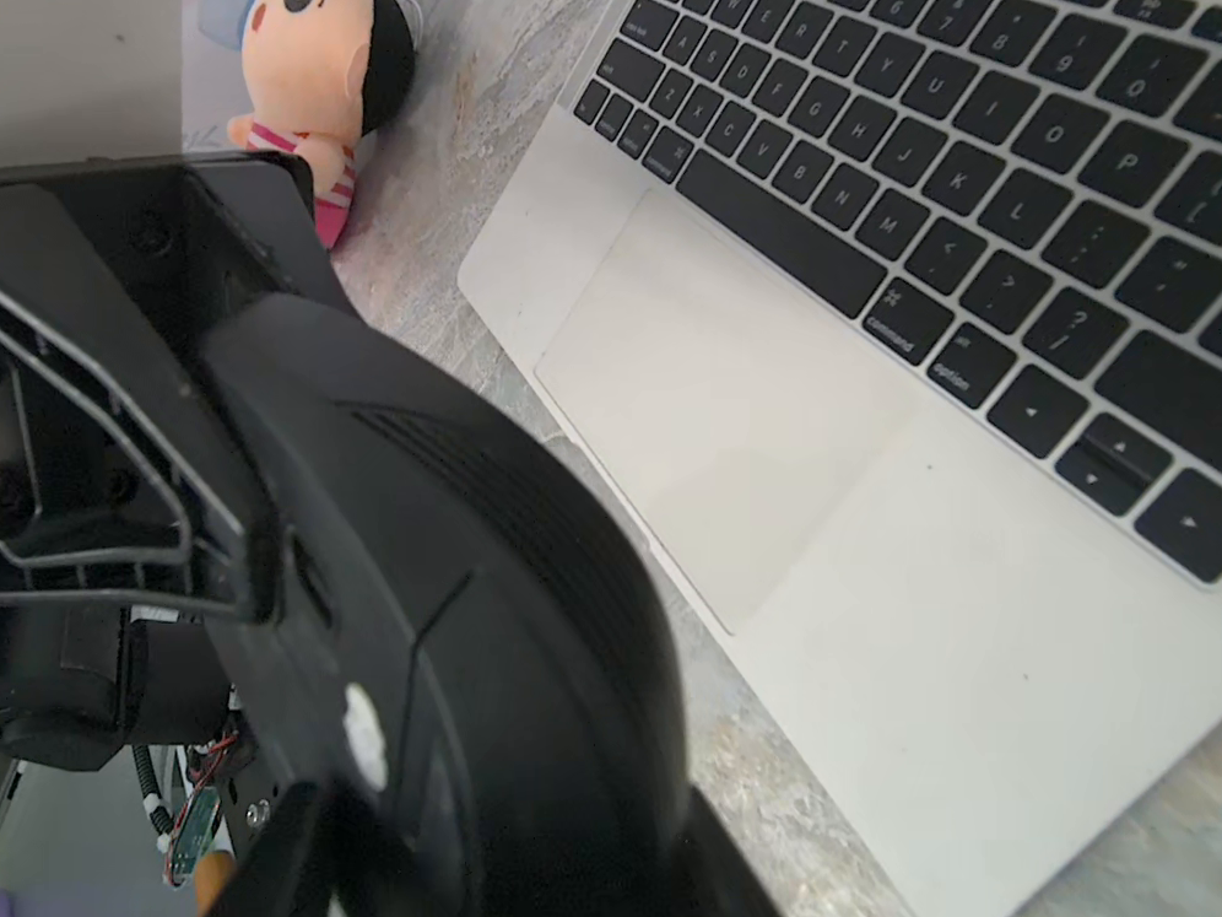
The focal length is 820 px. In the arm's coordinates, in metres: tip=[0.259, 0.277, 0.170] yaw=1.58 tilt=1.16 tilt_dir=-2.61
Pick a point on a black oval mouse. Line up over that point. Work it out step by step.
Black oval mouse: at (496, 642)
Going straight down, the gripper lands at: (507, 829)
Offset right in the picture ≈ 0.021 m
Offset up in the picture ≈ 0.015 m
Picture right, in the arm's axes = (cos(yaw), sin(yaw)) = (cos(1.58), sin(1.58)) = (-0.009, 1.000)
Picture up, in the arm's axes = (-sin(yaw), cos(yaw)) = (-1.000, -0.009)
Move = offset right × picture right + offset up × picture up = 0.021 × (-0.009, 1.000) + 0.015 × (-1.000, -0.009) = (-0.015, 0.021) m
New position = tip + move = (0.259, 0.277) + (-0.015, 0.021) = (0.244, 0.298) m
Length of the move = √((-0.015)² + 0.021²) = 0.026 m
Lined up already (within 0.02 m)? 0.026 ≥ 0.02, so no
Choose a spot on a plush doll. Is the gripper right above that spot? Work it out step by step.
Plush doll: at (324, 61)
Going straight down, the gripper lands at: (507, 829)
Offset right in the picture ≈ -0.258 m
Offset up in the picture ≈ 0.354 m
Picture right, in the arm's axes = (cos(yaw), sin(yaw)) = (cos(1.58), sin(1.58)) = (-0.009, 1.000)
Picture up, in the arm's axes = (-sin(yaw), cos(yaw)) = (-1.000, -0.009)
Move = offset right × picture right + offset up × picture up = -0.258 × (-0.009, 1.000) + 0.354 × (-1.000, -0.009) = (-0.352, -0.261) m
New position = tip + move = (0.259, 0.277) + (-0.352, -0.261) = (-0.093, 0.016) m
Length of the move = √((-0.352)² + (-0.261)²) = 0.438 m
Lined up (within 0.02 m)? 0.438 ≥ 0.02, so no
